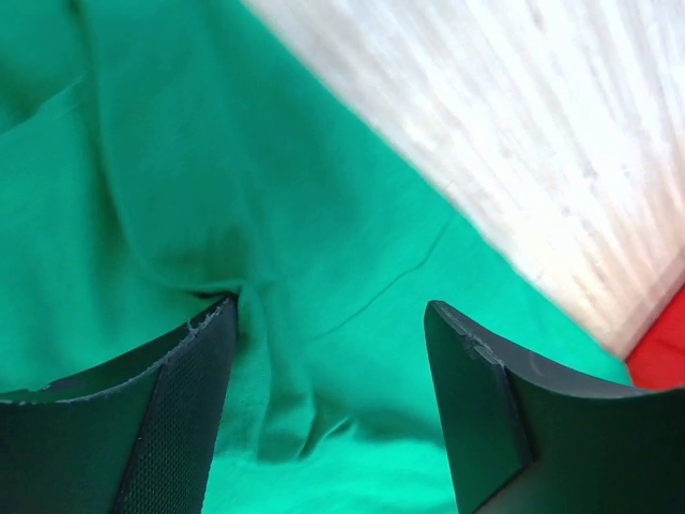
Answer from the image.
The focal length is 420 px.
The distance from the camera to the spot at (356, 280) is 19 centimetres.
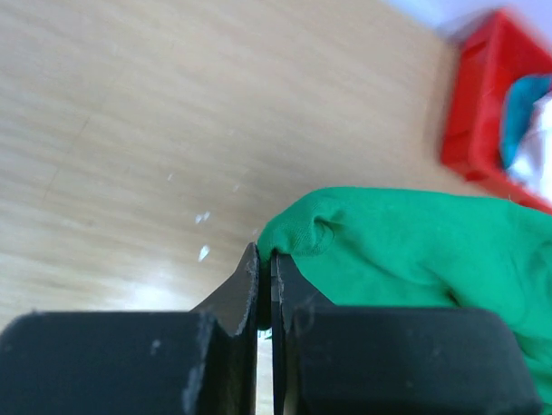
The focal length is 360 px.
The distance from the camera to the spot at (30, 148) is 36 centimetres.
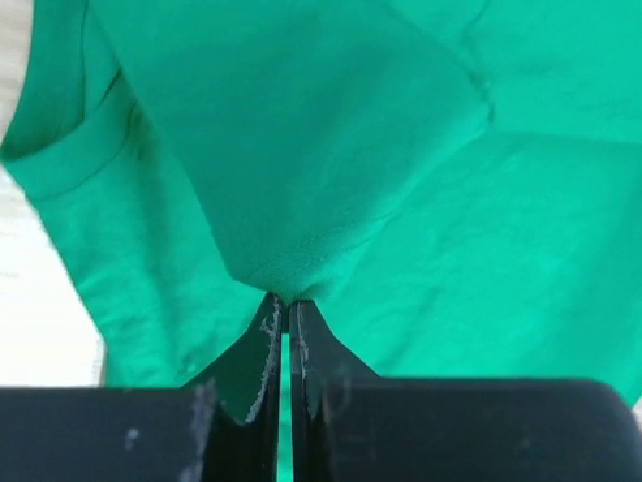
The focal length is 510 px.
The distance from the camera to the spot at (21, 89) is 20 centimetres.
